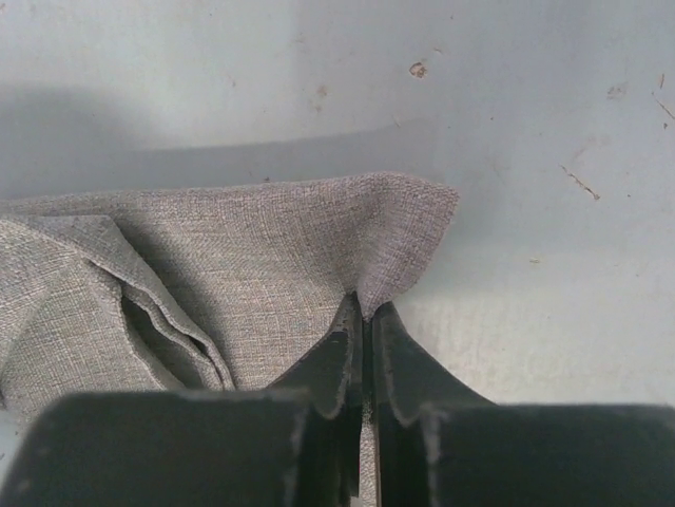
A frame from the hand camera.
(1) What is the distance between the camera and the spot at pixel x=30, y=189? A rough figure will do.
Solution: 16 centimetres
(2) What is the distance between the camera and the spot at pixel x=445, y=275? A rough figure will do.
Solution: 15 centimetres
(3) What is the distance between the camera and the spot at pixel x=619, y=144? A rough figure will do.
Solution: 12 centimetres
(4) What is the distance between the camera and the spot at pixel x=483, y=175? A rough figure will do.
Solution: 13 centimetres
(5) What is the distance between the camera and the spot at pixel x=138, y=355? A rough figure will do.
Solution: 16 centimetres
(6) What is the distance between the camera and the spot at pixel x=203, y=169? A rough figure will do.
Solution: 15 centimetres
(7) How far away does the spot at pixel x=580, y=167 sit from the point where this was shot? A rough figure will do.
Solution: 13 centimetres
